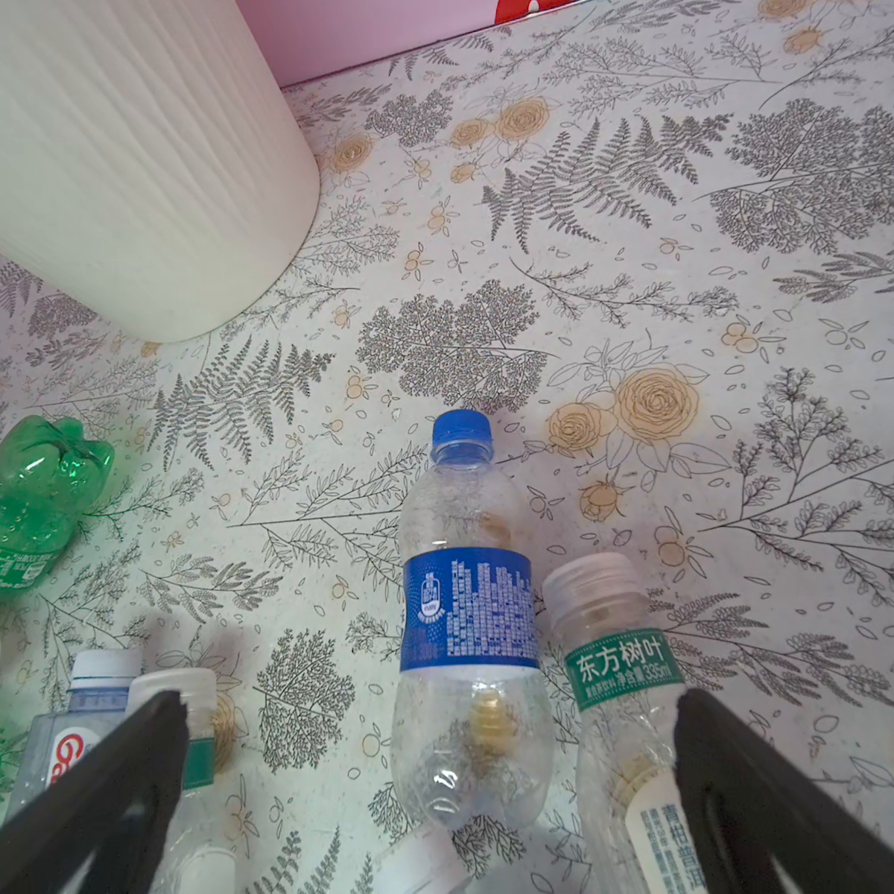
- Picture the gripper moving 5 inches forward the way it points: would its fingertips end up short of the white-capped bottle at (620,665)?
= no
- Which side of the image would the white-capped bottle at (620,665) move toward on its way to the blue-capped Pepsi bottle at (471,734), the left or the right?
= left
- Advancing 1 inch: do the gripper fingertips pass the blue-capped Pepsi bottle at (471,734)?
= no
